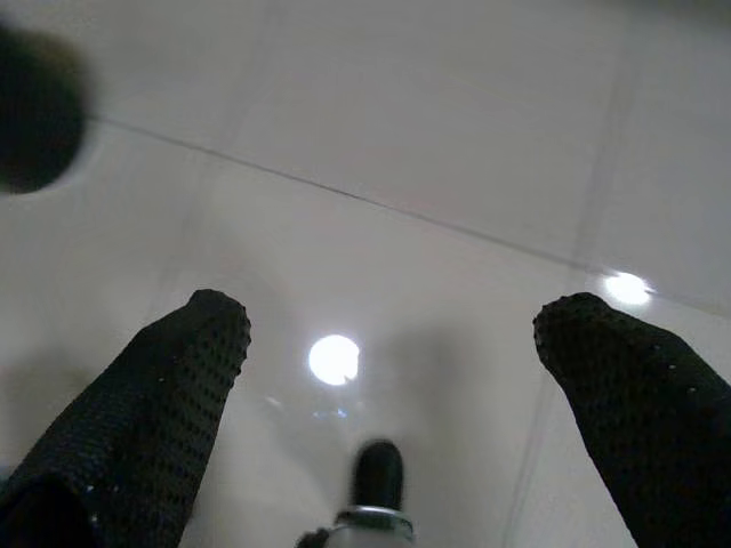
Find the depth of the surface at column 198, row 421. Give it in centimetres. 7.8 cm
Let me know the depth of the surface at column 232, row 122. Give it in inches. 27.7 in
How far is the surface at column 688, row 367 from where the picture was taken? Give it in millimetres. 69 mm
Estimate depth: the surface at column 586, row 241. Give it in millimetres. 645 mm
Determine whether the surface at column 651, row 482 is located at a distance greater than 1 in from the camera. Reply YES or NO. YES
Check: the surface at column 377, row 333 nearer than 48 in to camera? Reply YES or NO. YES
